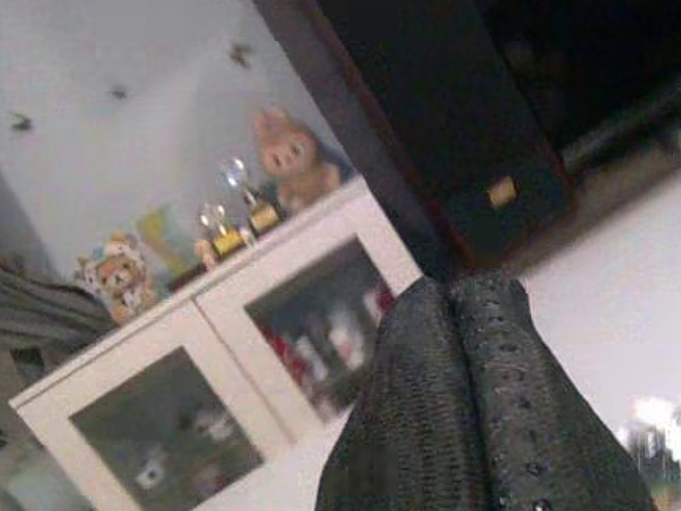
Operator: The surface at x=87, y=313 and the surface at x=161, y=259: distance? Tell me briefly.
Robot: 20.4 centimetres or so.
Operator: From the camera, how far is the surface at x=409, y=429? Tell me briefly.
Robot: Its depth is about 6.3 centimetres.
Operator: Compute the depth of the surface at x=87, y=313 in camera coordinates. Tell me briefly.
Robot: Maybe 136.5 centimetres.
